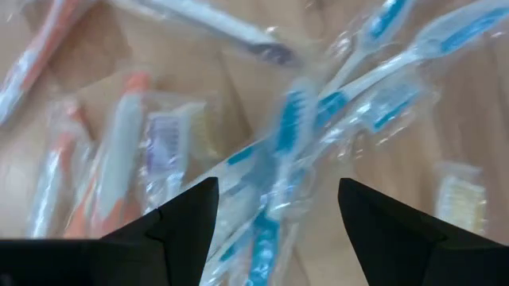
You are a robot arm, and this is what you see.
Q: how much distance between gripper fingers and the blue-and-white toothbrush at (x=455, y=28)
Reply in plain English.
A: Around 93mm, I'd say.
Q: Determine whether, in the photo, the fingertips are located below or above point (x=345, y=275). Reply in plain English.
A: The fingertips appear above point (x=345, y=275) in the photo.
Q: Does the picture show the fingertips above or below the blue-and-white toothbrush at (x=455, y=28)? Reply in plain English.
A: The fingertips appear below the blue-and-white toothbrush at (x=455, y=28) in the picture.
